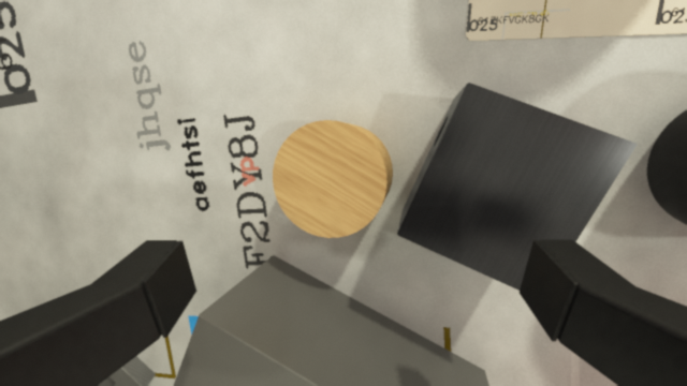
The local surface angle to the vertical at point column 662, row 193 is 8°.
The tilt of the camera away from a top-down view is 16°.
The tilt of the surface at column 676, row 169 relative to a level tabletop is 85°.
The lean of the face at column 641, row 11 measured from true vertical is 90°.
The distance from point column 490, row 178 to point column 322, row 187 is 6.6 centimetres.
